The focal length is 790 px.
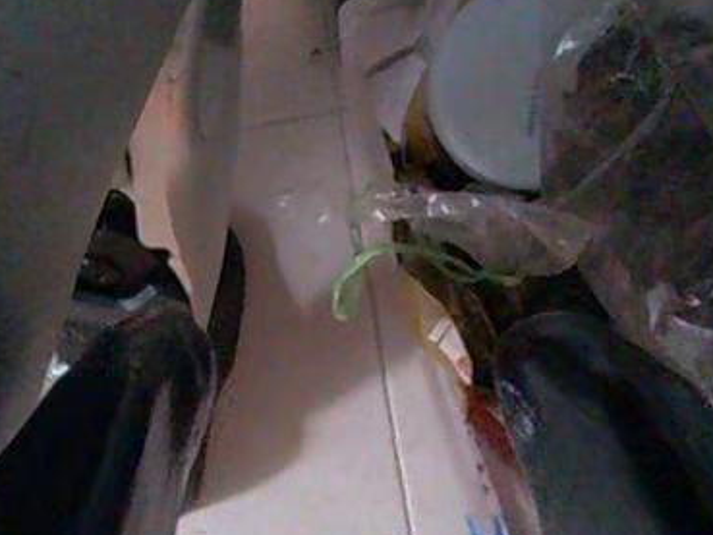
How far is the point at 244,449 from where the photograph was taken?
0.555m

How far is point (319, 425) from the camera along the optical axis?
55.9cm

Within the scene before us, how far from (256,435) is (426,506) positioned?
0.130m

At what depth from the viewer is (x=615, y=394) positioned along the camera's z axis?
79 millimetres

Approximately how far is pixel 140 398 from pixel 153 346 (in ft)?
0.035

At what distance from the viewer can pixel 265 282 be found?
0.570 metres

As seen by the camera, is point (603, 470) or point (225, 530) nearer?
point (603, 470)

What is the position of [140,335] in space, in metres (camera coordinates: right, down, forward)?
(-0.024, 0.008, 0.086)

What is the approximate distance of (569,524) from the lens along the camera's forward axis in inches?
3.38

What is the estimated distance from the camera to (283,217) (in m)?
0.566

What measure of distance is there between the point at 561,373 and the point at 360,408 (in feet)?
1.582

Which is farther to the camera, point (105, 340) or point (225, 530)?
point (225, 530)

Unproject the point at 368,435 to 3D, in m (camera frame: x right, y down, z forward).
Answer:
(0.007, 0.120, 0.559)

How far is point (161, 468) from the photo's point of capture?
0.076 m

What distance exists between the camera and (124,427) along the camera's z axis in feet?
0.229

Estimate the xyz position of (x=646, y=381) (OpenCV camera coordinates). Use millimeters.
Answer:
(29, 11, 80)

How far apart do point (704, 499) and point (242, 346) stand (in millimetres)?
517

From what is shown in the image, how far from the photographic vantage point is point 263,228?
0.568 meters

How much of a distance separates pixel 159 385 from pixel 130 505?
0.055 feet
